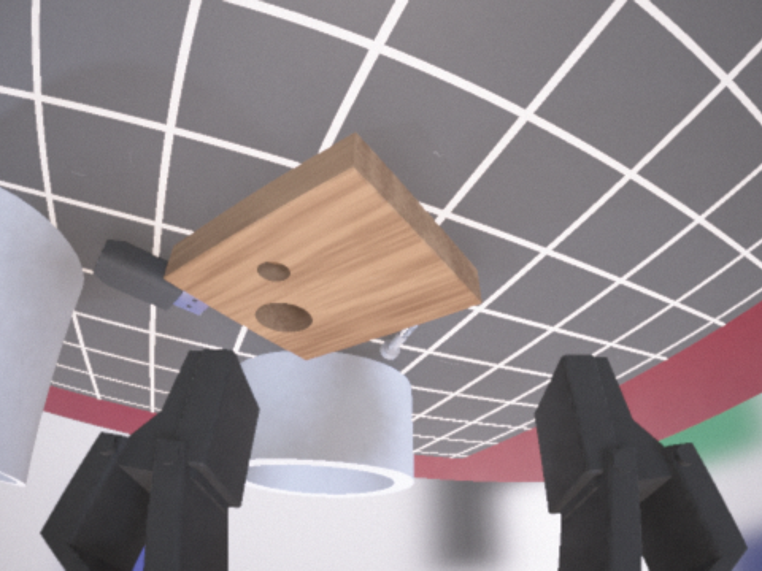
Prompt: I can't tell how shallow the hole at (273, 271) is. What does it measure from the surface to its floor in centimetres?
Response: roughly 0.6 cm

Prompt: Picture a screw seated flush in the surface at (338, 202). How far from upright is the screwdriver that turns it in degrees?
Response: roughly 0°

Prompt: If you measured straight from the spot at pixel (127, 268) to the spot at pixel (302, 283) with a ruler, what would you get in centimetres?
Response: roughly 5.7 cm

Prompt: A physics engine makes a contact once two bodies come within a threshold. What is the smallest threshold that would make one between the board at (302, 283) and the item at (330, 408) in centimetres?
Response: roughly 1.7 cm

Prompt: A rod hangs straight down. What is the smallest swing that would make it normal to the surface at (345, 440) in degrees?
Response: roughly 90°

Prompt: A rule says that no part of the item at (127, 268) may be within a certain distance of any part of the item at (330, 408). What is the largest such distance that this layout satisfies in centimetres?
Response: roughly 4.7 cm

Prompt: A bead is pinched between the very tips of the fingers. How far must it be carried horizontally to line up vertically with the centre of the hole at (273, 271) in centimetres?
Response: roughly 3.4 cm

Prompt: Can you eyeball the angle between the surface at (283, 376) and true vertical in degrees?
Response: roughly 0°

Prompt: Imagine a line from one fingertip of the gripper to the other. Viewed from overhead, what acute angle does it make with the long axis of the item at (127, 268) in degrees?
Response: roughly 44°

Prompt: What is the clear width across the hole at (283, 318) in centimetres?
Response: roughly 1.9 cm

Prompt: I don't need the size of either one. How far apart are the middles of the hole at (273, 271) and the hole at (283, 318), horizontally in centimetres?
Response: roughly 2.6 cm

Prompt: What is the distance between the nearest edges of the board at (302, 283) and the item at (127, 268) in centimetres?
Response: roughly 0.5 cm

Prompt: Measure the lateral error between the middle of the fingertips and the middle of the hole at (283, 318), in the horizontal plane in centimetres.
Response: roughly 4.6 cm

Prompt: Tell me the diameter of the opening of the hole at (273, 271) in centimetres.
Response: roughly 1.0 cm

